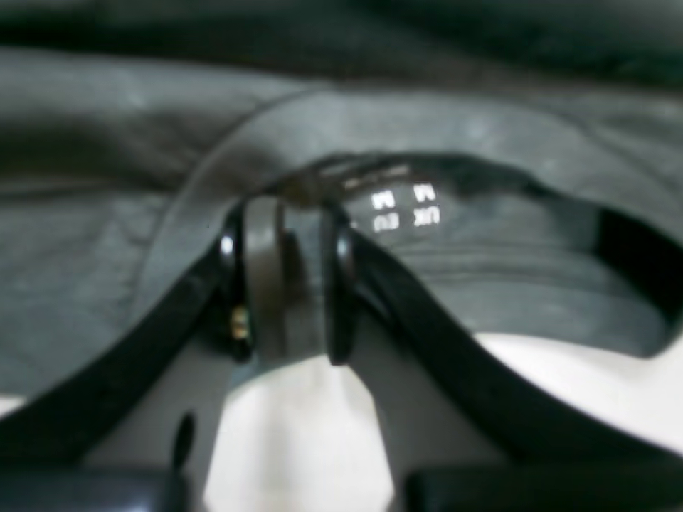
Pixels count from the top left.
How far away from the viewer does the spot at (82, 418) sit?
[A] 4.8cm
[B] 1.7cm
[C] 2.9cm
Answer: A
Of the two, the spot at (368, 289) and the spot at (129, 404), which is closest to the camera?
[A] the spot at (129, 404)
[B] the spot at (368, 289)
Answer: A
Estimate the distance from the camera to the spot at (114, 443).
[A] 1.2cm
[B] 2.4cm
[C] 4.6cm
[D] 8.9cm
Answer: C
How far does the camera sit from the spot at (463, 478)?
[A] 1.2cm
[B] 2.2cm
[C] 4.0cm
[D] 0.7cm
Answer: C
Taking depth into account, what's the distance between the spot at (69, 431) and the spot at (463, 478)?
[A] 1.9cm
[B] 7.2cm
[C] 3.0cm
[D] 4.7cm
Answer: D
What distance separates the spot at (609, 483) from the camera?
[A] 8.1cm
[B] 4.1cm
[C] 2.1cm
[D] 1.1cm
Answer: B
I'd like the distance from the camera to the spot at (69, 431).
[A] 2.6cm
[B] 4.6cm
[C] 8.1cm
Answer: B
